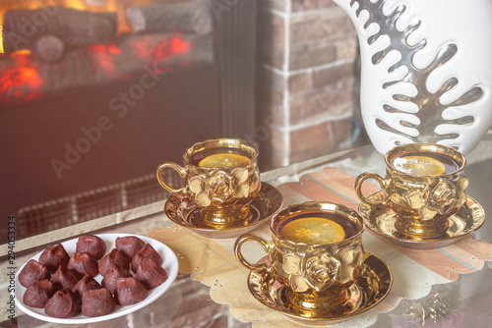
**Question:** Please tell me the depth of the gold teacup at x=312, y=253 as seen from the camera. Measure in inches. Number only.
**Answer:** 34.3

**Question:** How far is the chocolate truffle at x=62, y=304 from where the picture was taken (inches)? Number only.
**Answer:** 35.0

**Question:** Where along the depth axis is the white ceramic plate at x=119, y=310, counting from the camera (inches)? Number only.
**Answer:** 35.4

